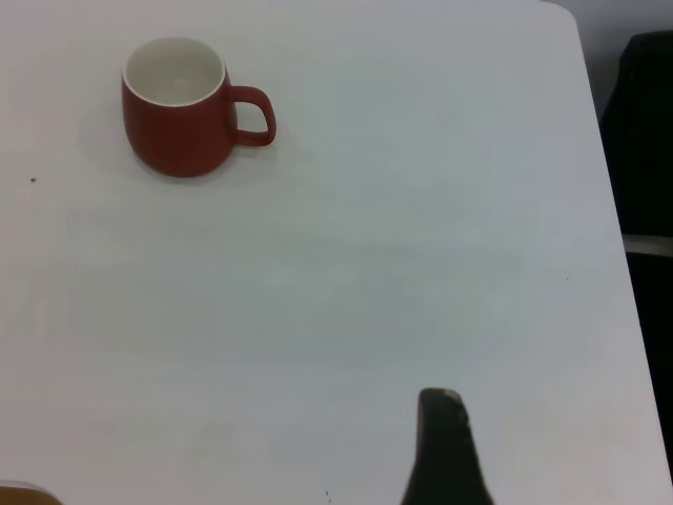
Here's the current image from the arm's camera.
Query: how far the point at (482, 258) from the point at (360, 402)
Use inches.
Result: Approximately 6.6 inches.
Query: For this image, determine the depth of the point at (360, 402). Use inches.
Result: Approximately 18.6 inches.
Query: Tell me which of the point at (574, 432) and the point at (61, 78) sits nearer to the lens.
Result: The point at (574, 432).
